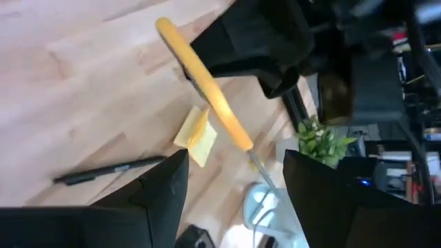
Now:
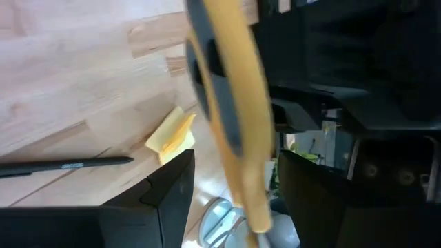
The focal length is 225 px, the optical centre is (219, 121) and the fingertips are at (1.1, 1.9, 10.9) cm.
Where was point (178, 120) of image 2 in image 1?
[196, 117]
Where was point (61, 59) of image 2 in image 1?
[95, 89]
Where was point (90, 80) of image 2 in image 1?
[119, 101]
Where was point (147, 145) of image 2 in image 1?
[175, 142]
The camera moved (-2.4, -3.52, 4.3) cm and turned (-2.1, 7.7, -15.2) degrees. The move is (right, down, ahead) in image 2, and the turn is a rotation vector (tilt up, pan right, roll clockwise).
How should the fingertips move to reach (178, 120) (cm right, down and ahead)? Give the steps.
Match in image 1: (196, 117)
Lens distortion: small
Without the rotation = (196, 117) rotated by (2.1, -7.7, 15.2) degrees = (168, 99)
Shift in y = 99 − 120 = -21 px
Pixels from centre = 99 − 121 = -22 px
Depth = (focal length × move down − pixels from centre × move ahead) ÷ shift = (225 × (-3.52) − (-22) × 4.3) ÷ (-21) = (-792 − (-94.6)) ÷ (-21) = -697.4 ÷ (-21) = 33.2 cm
Right of the camera = (x − centre x) × depth ÷ focal length = (178 − 219) × 33.2 ÷ 225 = -6.0 cm
Down from the camera = (y − centre y) × depth ÷ focal length = (120 − 121) × 33.2 ÷ 225 = -0.1 cm
Offset = (right, down, depth) − fingertips = (-6.0, -0.1, 33.2) − (1.1, 1.9, 10.9) = (-7.1, -2.0, 22.3) cm
Would closing now pinch that exact spot? no
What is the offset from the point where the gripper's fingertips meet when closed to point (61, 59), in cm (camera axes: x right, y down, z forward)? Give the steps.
Match in image 1: (95, 89)
Lens distortion: small
Without the rotation = (95, 89) rotated by (2.1, -7.7, 15.2) degrees = (67, 39)
Shift in y = 39 − 59 = -20 px
Pixels from centre = 39 − 121 = -82 px
Depth = (focal length × move down − pixels from centre × move ahead) ÷ shift = (225 × (-3.52) − (-82) × 4.3) ÷ (-20) = (-792 − (-352.6)) ÷ (-20) = -439.4 ÷ (-20) = 22.0 cm
Right of the camera ≈ -15.7 cm
Down from the camera ≈ -6.1 cm
Offset = (right, down, depth) − fingertips = (-15.7, -6.1, 22.0) − (1.1, 1.9, 10.9) = (-16.8, -8.0, 11.1) cm
Would closing now pinch that exact spot? no
